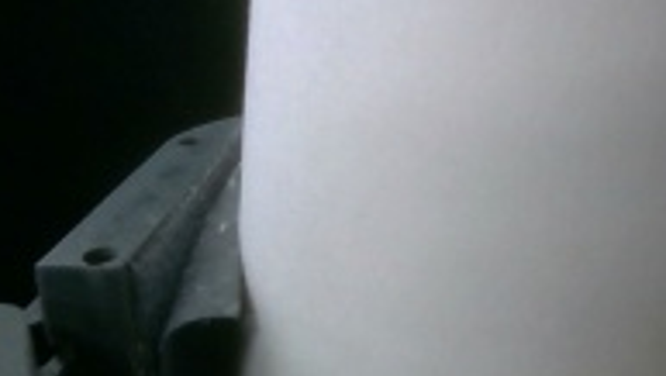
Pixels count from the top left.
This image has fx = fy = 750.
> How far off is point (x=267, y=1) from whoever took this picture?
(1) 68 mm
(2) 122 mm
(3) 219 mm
(1) 68 mm
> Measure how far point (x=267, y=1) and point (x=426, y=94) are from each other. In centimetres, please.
2.0 cm.
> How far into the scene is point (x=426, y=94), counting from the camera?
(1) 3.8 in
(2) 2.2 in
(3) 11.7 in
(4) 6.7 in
(2) 2.2 in
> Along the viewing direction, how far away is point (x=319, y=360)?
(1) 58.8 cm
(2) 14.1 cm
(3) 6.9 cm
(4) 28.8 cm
(3) 6.9 cm
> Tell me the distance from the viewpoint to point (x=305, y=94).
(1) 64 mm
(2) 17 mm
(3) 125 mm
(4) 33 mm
(1) 64 mm
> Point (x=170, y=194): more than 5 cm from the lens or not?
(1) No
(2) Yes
(2) Yes
